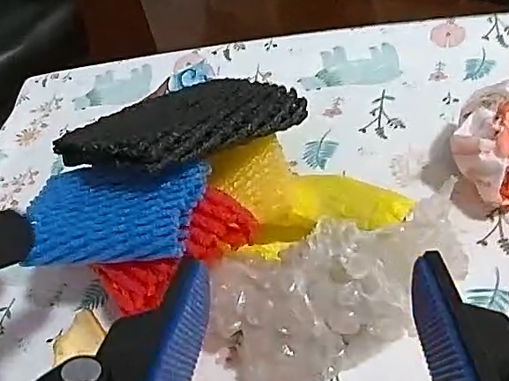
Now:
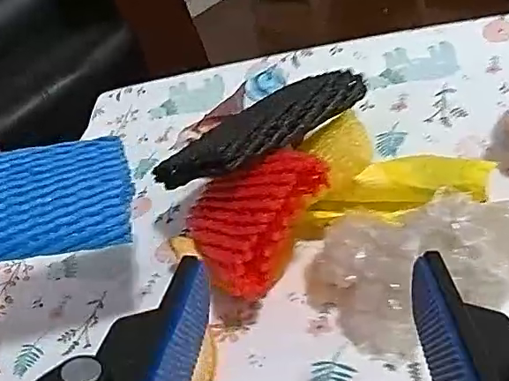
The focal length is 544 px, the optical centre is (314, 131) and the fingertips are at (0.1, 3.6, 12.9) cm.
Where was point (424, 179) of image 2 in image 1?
[347, 203]
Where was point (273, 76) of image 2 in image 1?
[198, 73]
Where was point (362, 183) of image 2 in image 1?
[280, 204]
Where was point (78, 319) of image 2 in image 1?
out of view
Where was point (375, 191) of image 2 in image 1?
[293, 213]
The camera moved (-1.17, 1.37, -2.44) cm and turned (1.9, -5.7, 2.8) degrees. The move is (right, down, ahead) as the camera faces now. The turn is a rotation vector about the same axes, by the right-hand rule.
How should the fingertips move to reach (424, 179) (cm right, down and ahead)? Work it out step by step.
Same point in image 1: (347, 203)
Lens distortion: small
With the camera's turn undone = (347, 203) rotated by (-1.9, 5.7, -2.8) degrees = (406, 219)
Shift in y = 219 − 179 = 40 px
Pixels from centre = 219 − 131 = 88 px
Depth = (focal length × move down − pixels from centre × move ahead) / shift = (544 × 1.37 − 88 × (-2.44)) / 40 = (745.28 − (-214.72)) / 40 = 960 / 40 = 24.0 cm
Right of the camera = (x − centre x) × depth / focal length = (424 − 314) × 24.0 / 544 = 4.9 cm
Down from the camera = (y − centre y) × depth / focal length = (179 − 131) × 24.0 / 544 = 2.1 cm
Offset = (right, down, depth) − fingertips = (4.9, 2.1, 24.0) − (0.1, 3.6, 12.9) = (4.8, -1.5, 11.1) cm
Between the fingers? no
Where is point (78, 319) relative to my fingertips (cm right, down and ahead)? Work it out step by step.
Same point in image 1: out of view, so can't triangulate
Estimated depth ≈ 26.9 cm
Right of the camera ≈ -13.1 cm
Down from the camera ≈ 10.4 cm
Offset = (right, down, depth) − fingertips = (-13.1, 10.4, 26.9) − (0.1, 3.6, 12.9) = (-13.2, 6.8, 14.0) cm
Between the fingers? no
